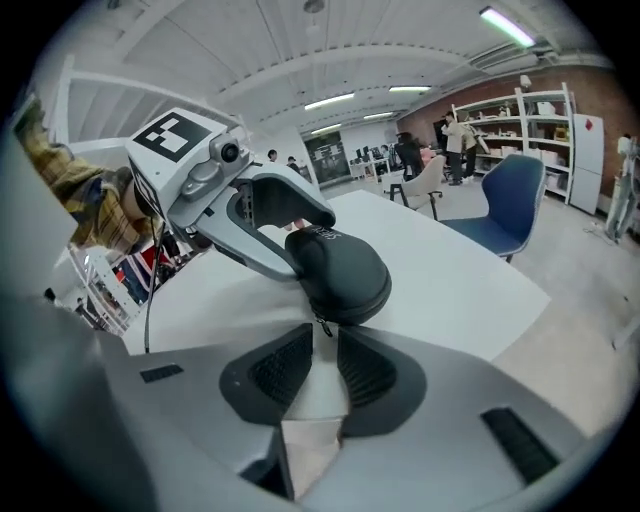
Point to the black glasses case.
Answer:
(339, 268)

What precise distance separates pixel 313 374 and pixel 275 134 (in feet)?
19.622

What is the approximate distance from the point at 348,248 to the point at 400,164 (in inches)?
216.16

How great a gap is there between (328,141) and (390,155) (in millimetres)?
2232

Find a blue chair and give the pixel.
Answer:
(516,199)

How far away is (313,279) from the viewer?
0.360 ft

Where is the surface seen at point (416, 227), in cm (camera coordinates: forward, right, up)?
(21.5, 14.5, 3.6)

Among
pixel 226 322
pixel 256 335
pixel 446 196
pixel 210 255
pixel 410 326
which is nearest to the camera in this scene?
pixel 410 326

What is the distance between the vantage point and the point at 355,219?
323mm

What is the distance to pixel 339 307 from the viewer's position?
0.092 metres

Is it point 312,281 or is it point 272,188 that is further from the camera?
point 272,188

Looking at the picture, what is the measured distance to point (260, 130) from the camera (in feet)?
12.166

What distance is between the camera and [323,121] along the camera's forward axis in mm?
4385

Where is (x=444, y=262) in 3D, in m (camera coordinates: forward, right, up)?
(0.139, 0.130, -0.013)

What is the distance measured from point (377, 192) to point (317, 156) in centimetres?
289.9

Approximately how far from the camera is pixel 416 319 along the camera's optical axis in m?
0.104

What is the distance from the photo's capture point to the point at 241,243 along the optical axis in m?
0.106

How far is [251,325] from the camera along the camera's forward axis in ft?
0.493

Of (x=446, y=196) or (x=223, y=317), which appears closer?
(x=223, y=317)
